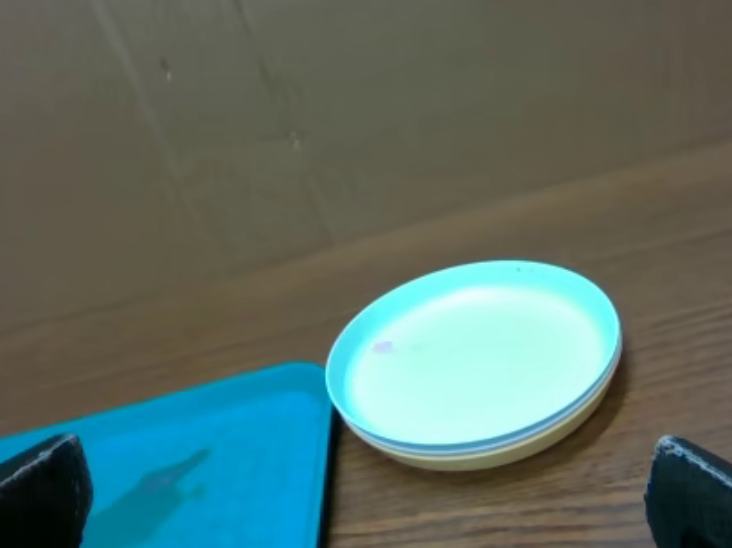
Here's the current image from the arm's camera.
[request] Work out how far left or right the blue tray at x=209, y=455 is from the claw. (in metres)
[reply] 0.109 metres to the left
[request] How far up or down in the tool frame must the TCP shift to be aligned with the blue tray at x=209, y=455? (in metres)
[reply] 0.222 metres down
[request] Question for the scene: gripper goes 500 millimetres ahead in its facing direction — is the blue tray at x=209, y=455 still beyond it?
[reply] nope
